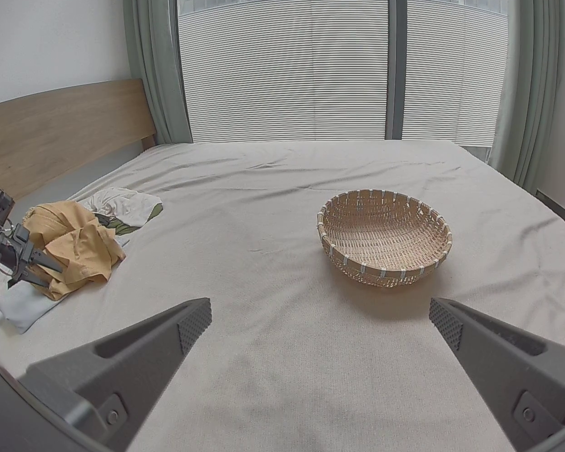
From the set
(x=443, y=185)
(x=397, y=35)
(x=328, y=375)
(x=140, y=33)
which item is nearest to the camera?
(x=328, y=375)

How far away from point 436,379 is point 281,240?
0.412 meters

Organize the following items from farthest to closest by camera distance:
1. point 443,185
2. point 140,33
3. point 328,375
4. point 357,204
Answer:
1. point 140,33
2. point 443,185
3. point 357,204
4. point 328,375

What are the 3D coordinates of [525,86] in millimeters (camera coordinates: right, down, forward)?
(1399, -754, 753)

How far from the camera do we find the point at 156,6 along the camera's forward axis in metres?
0.970

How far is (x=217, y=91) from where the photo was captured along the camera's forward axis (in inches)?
54.34

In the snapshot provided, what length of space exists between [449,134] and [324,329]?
143.9 cm

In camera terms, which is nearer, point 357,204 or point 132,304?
point 132,304

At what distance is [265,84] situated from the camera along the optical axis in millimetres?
1313

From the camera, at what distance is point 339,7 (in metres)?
0.973

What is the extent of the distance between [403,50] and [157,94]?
5.081ft

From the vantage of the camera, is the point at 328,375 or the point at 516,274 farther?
the point at 516,274

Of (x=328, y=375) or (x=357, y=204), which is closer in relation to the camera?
(x=328, y=375)

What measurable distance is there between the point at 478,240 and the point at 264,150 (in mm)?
1059

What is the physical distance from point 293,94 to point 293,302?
4.287 ft

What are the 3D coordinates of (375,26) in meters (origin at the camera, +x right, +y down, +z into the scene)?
(0.519, -1.158, 0.995)

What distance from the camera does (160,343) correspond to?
7.1 cm

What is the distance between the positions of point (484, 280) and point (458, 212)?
268 millimetres

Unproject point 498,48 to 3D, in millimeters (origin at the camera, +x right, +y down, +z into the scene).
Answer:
(1259, -1007, 770)

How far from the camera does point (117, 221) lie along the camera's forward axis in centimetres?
68.3

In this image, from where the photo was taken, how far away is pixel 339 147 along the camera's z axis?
1.147 m

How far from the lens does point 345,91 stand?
1.253m

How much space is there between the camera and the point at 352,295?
40.2cm
